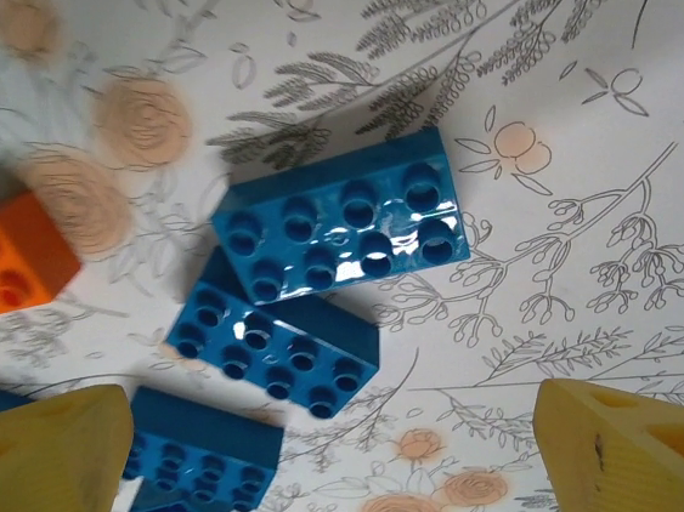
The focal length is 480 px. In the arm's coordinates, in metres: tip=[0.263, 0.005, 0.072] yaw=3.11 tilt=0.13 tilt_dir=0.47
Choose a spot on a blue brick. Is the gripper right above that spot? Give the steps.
Blue brick: at (369, 214)
Going straight down, the gripper lands at: (347, 277)
Offset right in the picture ~ 0.005 m
Offset up in the picture ~ 0.020 m
Picture right, in the arm's axes = (cos(yaw), sin(yaw)) = (cos(3.11), sin(3.11)) = (-1.000, 0.032)
Picture up, in the arm's axes = (-sin(yaw), cos(yaw)) = (-0.032, -1.000)
Move = offset right * picture right + offset up * picture up = 0.005 * (-1.000, 0.032) + 0.020 * (-0.032, -1.000) = (-0.006, -0.020) m
Target = tip + move = (0.263, 0.005) + (-0.006, -0.020) = (0.257, -0.015) m
Distance to move = sqrt((-0.006)**2 + (-0.020)**2) = 0.021 m
Lined up (within 0.02 m)? 0.021 >= 0.02, so no
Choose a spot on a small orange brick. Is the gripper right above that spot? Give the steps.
Small orange brick: at (3, 256)
Going straight down, the gripper lands at: (347, 277)
Offset right in the picture ~ -0.102 m
Offset up in the picture ~ 0.002 m
Picture right, in the arm's axes = (cos(yaw), sin(yaw)) = (cos(3.11), sin(3.11)) = (-1.000, 0.032)
Picture up, in the arm's axes = (-sin(yaw), cos(yaw)) = (-0.032, -1.000)
Move = offset right * picture right + offset up * picture up = -0.102 * (-1.000, 0.032) + 0.002 * (-0.032, -1.000) = (0.102, -0.005) m
Target = tip + move = (0.263, 0.005) + (0.102, -0.005) = (0.365, 0.000) m
Distance to move = sqrt(0.102**2 + (-0.005)**2) = 0.102 m
Lined up (within 0.02 m)? 0.102 >= 0.02, so no
